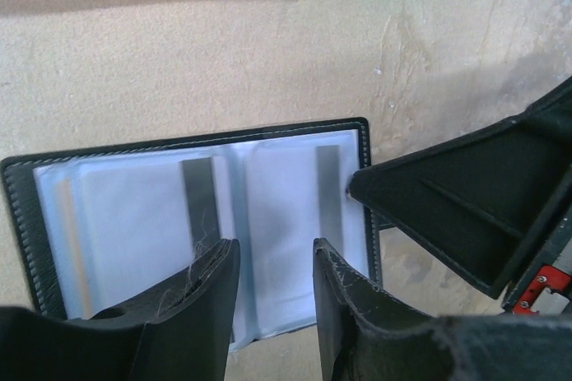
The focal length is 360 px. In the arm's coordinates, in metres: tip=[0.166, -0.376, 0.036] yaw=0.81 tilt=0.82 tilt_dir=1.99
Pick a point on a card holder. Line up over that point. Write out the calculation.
Card holder: pixel (114, 204)
Where the gripper would land: (257, 234)
Gap right in the image ~ -0.062 m
Gap up in the image ~ 0.017 m
Image right, in the arm's axes = (cos(yaw), sin(yaw)) = (cos(0.81), sin(0.81)) = (0.689, 0.724)
Image up, in the arm's axes = (-sin(yaw), cos(yaw)) = (-0.724, 0.689)
Move = gap right * image right + gap up * image up = -0.062 * (0.689, 0.724) + 0.017 * (-0.724, 0.689) = (-0.055, -0.033) m
Goal = tip + move = (0.166, -0.376) + (-0.055, -0.033) = (0.111, -0.409) m
Distance to move = sqrt((-0.055)**2 + (-0.033)**2) = 0.064 m
Lined up already (within 0.02 m)? 0.064 >= 0.02, so no
